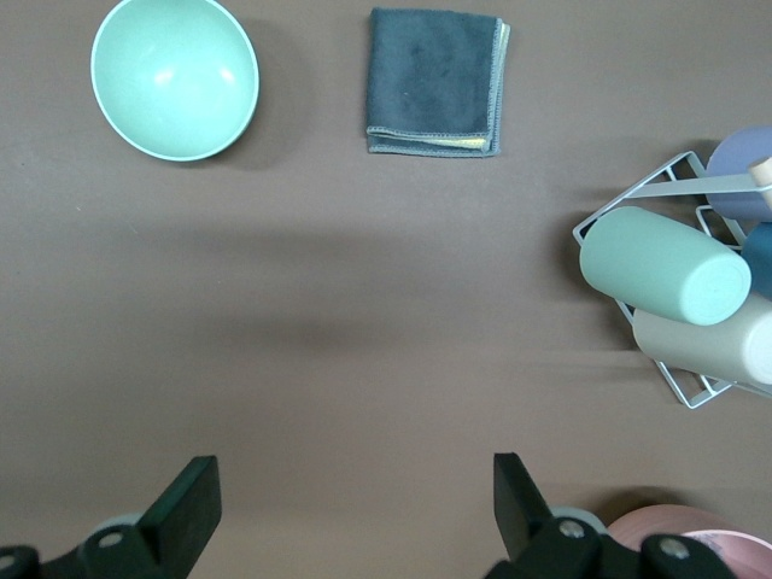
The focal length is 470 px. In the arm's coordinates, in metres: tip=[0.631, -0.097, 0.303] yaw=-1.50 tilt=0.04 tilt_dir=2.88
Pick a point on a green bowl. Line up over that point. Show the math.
Green bowl: pixel (175, 77)
Where the gripper would land: (379, 302)
Error right in the picture ~ -0.180 m
Error up in the picture ~ 0.212 m
Picture right, in the arm's axes = (cos(yaw), sin(yaw)) = (cos(-1.50), sin(-1.50)) = (0.071, -0.997)
Picture up, in the arm's axes = (-sin(yaw), cos(yaw)) = (0.997, 0.071)
Move = error right * picture right + error up * picture up = -0.180 * (0.071, -0.997) + 0.212 * (0.997, 0.071) = (0.199, 0.195) m
Target = tip + move = (0.631, -0.097) + (0.199, 0.195) = (0.830, 0.098) m
Distance to move = sqrt(0.199**2 + 0.195**2) = 0.279 m
Lined up before moving (within 0.02 m)? 0.279 >= 0.02, so no
